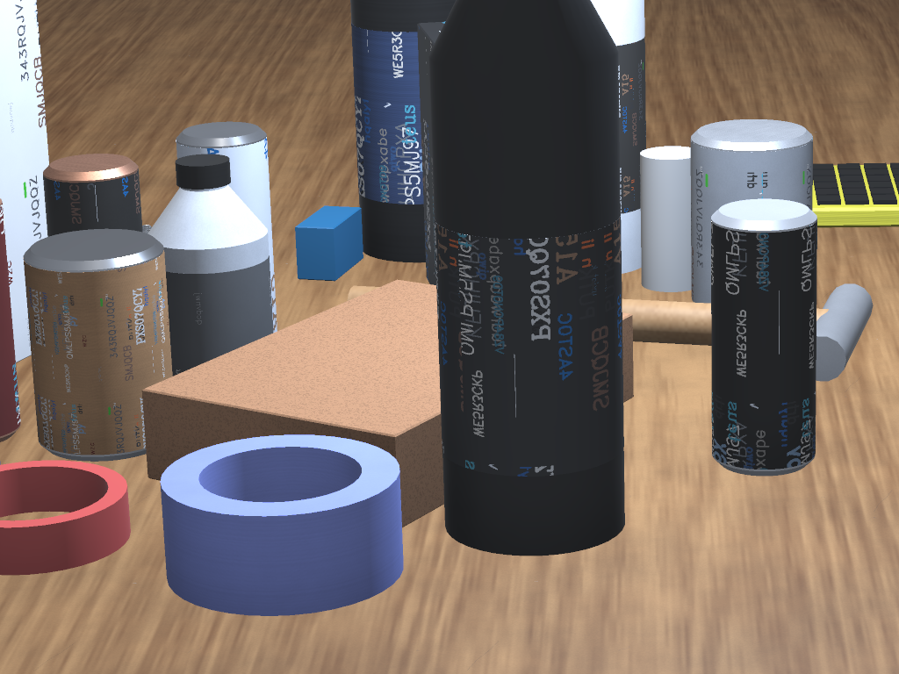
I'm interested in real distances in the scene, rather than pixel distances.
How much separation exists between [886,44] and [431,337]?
112.8 centimetres

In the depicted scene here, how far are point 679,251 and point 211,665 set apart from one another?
0.614m

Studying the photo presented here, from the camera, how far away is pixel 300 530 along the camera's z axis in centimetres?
118.6

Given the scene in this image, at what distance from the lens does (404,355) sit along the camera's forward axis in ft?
4.604

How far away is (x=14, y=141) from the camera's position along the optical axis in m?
1.556

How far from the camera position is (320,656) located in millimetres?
1151

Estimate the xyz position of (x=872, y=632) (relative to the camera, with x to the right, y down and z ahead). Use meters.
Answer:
(0.184, 0.129, 1.157)

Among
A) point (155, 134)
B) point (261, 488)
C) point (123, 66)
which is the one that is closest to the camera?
point (261, 488)

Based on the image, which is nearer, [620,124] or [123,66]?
[620,124]

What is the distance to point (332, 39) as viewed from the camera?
2.561 meters

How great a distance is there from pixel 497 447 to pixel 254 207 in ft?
1.173

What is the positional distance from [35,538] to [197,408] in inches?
5.14

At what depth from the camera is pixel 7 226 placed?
5.109 ft

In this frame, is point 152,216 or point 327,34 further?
point 327,34

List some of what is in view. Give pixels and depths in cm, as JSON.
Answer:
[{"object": "can", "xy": [764, 336], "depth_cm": 132.5}, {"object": "cylinder", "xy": [665, 218], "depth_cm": 166.7}]

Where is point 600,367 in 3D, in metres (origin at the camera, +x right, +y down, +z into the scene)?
(0.070, 0.014, 1.243)

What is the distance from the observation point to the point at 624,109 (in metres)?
1.696

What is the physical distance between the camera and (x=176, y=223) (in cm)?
145.4
